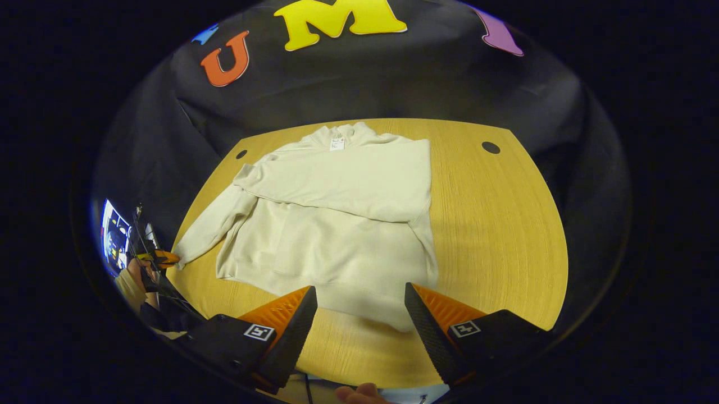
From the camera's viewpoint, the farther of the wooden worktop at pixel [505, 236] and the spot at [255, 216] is the spot at [255, 216].
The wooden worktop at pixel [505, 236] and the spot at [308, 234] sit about 353 millimetres from each other.
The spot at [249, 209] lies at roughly 361 millimetres from the camera.
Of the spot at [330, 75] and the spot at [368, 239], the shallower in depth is the spot at [368, 239].
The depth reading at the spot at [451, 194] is 319 millimetres.
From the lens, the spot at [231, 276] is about 282 millimetres away.
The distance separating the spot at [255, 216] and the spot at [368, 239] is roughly 259 millimetres.
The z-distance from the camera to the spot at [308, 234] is 287 millimetres.
